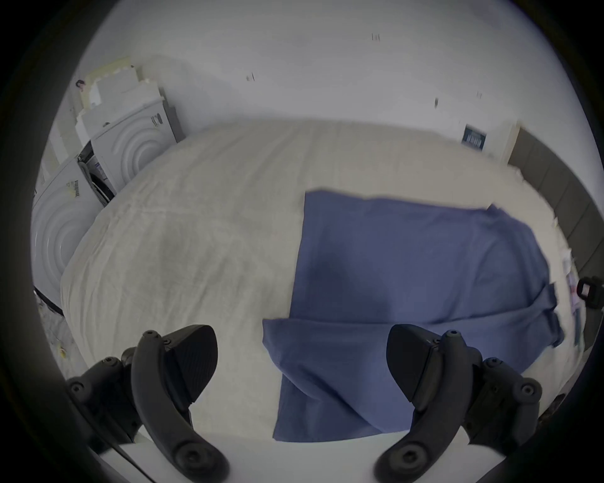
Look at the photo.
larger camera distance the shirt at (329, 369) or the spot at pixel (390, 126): The spot at pixel (390, 126)
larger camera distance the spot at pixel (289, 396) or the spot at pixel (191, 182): The spot at pixel (191, 182)
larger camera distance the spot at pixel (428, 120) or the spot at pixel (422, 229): The spot at pixel (428, 120)
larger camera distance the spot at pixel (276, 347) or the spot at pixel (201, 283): The spot at pixel (201, 283)
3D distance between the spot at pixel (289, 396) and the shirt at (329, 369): 53 millimeters
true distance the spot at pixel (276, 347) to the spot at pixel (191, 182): 453 millimeters
